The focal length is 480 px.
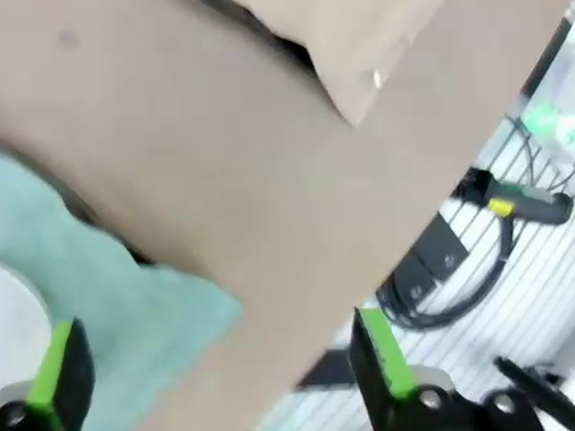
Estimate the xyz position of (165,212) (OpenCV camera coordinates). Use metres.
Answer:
(-0.100, -0.002, 0.388)

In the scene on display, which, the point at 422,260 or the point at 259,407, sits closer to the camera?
the point at 259,407

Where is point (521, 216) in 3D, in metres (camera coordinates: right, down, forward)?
(0.324, 0.005, 0.617)

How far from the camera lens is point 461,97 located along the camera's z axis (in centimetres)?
43.4

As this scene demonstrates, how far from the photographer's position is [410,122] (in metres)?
0.43

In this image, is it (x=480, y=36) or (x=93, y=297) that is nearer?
(x=93, y=297)

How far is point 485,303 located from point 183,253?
1.621ft

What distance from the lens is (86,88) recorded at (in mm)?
347

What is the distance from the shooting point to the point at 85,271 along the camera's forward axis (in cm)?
36.9

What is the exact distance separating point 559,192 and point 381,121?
0.40 metres

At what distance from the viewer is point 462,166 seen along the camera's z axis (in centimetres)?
45.2

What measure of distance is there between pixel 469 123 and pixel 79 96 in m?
0.35

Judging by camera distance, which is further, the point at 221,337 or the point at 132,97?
the point at 221,337

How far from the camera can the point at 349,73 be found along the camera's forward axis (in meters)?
0.40

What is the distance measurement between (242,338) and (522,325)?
0.52 metres

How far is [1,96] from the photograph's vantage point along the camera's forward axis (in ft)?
1.08

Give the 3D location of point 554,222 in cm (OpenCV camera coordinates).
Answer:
(39.0, 1.4, 63.1)

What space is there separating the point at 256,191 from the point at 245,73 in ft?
0.33

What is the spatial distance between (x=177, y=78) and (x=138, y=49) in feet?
0.13

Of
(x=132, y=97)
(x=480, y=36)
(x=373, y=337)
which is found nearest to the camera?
(x=373, y=337)

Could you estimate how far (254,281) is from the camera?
0.42m

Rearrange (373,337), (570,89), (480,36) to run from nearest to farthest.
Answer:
(373,337) < (480,36) < (570,89)

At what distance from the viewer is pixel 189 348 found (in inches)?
16.60
